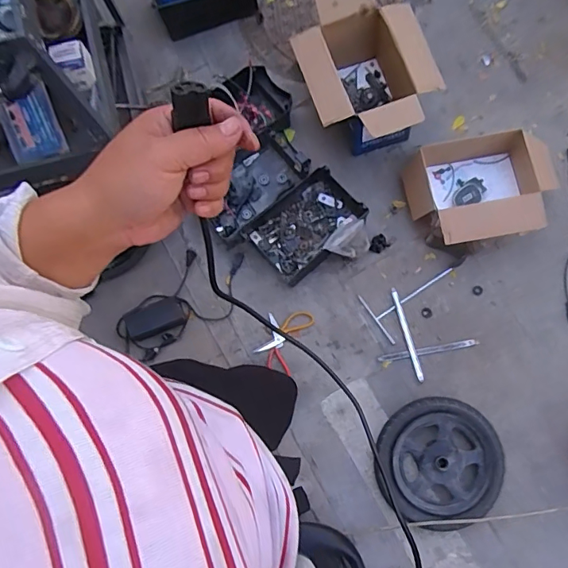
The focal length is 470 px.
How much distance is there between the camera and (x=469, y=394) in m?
1.281

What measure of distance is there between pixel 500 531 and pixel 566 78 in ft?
4.990

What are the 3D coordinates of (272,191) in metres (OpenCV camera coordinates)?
(-0.019, -0.290, 1.579)

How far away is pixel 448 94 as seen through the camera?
1645 mm

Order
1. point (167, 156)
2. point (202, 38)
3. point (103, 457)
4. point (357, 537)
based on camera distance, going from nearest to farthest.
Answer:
1. point (103, 457)
2. point (167, 156)
3. point (357, 537)
4. point (202, 38)

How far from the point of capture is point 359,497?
1.237 metres

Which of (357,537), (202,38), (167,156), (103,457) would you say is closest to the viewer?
(103,457)

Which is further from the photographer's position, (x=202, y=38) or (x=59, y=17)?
(x=202, y=38)

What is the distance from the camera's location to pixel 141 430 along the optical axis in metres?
0.246

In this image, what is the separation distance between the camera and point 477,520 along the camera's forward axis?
1.119 m

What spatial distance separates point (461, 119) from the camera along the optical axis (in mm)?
1559

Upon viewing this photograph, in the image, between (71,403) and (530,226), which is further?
(530,226)

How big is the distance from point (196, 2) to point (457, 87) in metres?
0.934

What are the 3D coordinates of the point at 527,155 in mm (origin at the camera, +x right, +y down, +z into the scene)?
(762, -392, 1397)

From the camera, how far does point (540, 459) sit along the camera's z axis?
1215 mm

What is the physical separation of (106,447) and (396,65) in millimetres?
1689

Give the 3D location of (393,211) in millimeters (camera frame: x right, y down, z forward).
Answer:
(359, -221, 1475)

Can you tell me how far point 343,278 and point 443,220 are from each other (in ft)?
1.132

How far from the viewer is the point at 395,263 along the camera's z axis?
4.702ft

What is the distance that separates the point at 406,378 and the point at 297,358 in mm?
330

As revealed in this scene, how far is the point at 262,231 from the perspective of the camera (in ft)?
4.874

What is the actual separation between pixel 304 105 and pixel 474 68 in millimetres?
609

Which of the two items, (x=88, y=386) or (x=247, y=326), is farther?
(x=247, y=326)
